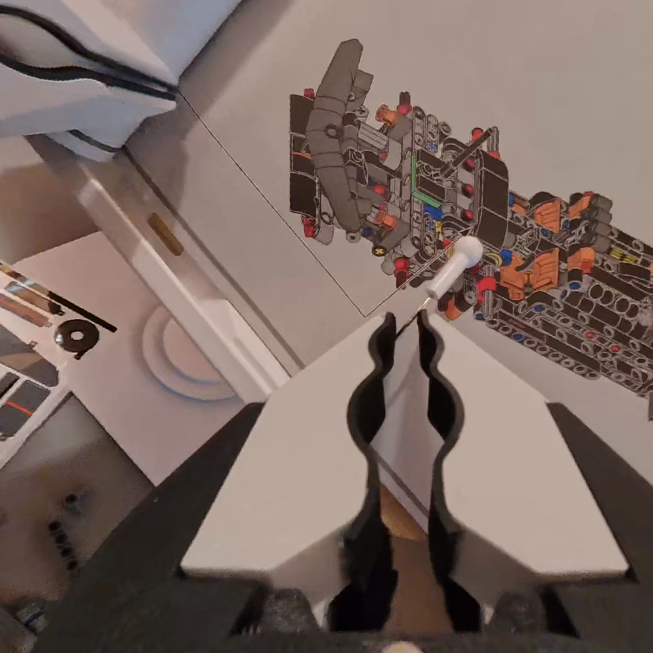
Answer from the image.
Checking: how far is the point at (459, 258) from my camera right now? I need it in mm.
About 152mm
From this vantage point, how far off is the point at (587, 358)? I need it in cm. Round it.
About 15cm
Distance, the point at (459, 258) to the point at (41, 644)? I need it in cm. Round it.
About 14cm
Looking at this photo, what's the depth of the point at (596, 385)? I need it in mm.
About 145mm
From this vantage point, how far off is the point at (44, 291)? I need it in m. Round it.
About 0.34m
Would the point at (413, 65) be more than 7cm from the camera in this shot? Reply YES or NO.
YES
